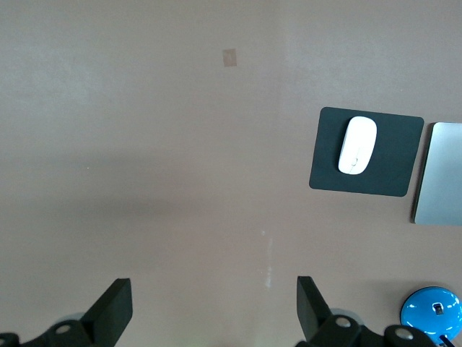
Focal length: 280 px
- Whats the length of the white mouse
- 4 inches
